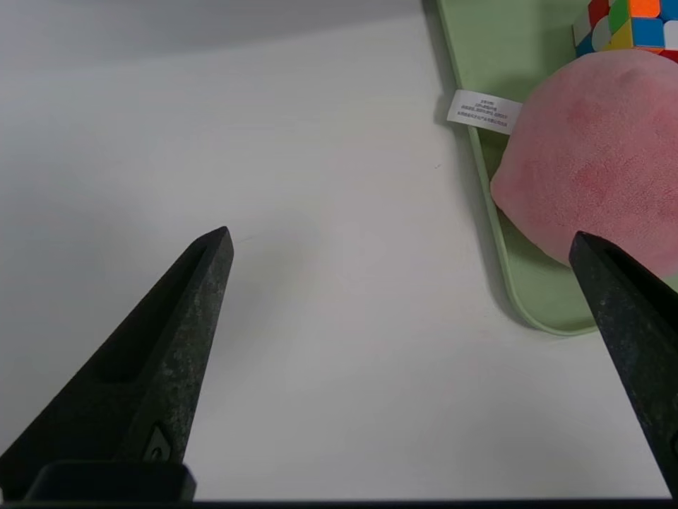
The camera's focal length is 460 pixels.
Given point <400, 355> and point <558, 107>, the farther one from the lens is point <400, 355>.
Between point <183, 378> and point <175, 30>, the one closer to the camera is point <183, 378>.
Measured from the camera, point <159, 230> is 274 millimetres away.
The direct distance between point <389, 476> and point <159, 230> works out to 194 millimetres.
The range from the camera to point <389, 476> is 254 millimetres.
The range from the camera to point <143, 95> is 287 millimetres.
